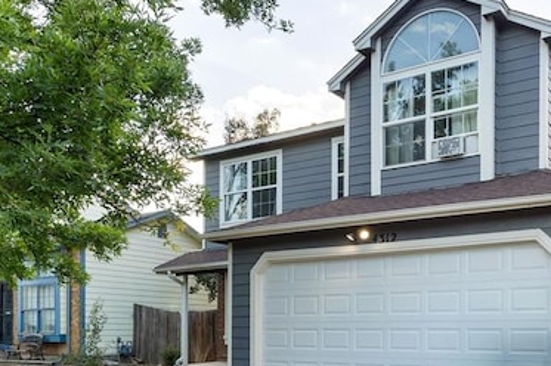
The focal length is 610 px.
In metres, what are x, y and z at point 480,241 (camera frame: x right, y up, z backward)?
(2.69, -0.76, -7.64)

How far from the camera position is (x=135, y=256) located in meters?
19.1

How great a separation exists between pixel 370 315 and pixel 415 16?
501cm

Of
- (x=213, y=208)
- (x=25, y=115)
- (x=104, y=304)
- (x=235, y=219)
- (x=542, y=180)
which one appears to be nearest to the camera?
(x=25, y=115)

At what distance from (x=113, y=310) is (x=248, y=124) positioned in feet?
33.8

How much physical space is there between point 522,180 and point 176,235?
13596 millimetres

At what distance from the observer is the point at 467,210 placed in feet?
25.0

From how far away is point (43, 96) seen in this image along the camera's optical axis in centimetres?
529

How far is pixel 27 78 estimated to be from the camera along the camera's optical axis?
5.24m

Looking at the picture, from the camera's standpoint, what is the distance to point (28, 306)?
61.2 feet

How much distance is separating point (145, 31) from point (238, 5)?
4283 millimetres

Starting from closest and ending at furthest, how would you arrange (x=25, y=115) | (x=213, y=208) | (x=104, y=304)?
1. (x=25, y=115)
2. (x=213, y=208)
3. (x=104, y=304)

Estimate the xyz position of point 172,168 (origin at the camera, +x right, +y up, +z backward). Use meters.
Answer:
(-1.43, 0.19, -8.84)

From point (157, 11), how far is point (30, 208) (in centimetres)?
299

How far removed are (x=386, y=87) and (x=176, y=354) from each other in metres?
8.05

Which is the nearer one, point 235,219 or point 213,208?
point 213,208

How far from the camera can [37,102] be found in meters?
5.35

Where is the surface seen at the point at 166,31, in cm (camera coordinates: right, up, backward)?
(-135, 190, -802)

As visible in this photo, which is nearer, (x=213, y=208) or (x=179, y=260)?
(x=213, y=208)

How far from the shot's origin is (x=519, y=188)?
762 cm

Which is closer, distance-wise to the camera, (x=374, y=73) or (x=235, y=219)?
(x=374, y=73)

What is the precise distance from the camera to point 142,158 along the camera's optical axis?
8628 millimetres

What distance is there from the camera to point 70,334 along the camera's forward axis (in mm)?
17451
